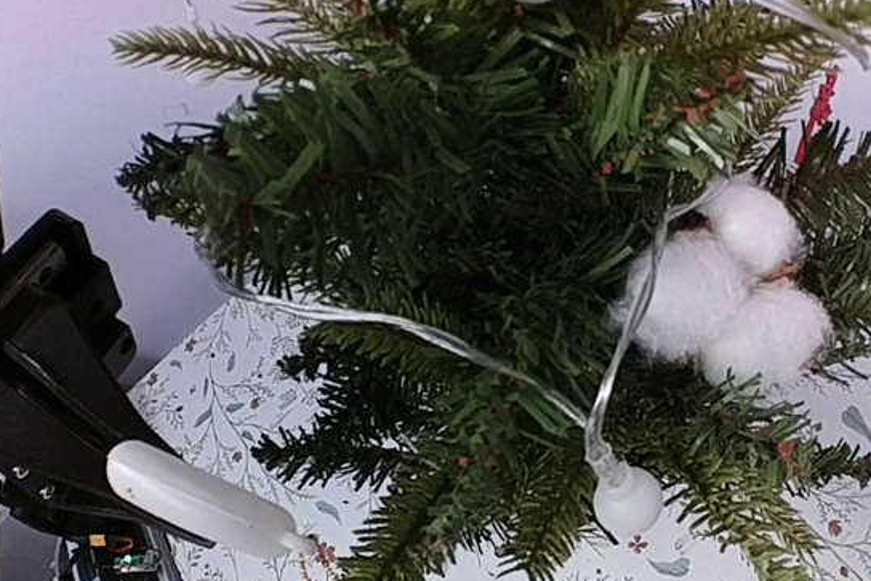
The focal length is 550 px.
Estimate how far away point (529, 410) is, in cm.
10.2
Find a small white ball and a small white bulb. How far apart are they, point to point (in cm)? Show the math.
Small white ball: pixel (778, 330), depth ~ 11.6 cm
Small white bulb: pixel (630, 495), depth ~ 10.8 cm
Offset in the image plane ~ 5.4 cm
Depth offset = 11.6 - 10.8 = 0.8 cm
Distance = sqrt(offset in the image plane**2 + depth offset**2) = sqrt(5.4**2 + 0.8**2) = 5.5 cm
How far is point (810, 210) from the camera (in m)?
0.136
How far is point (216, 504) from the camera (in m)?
0.080
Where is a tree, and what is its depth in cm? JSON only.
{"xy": [455, 162], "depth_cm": 9.4}
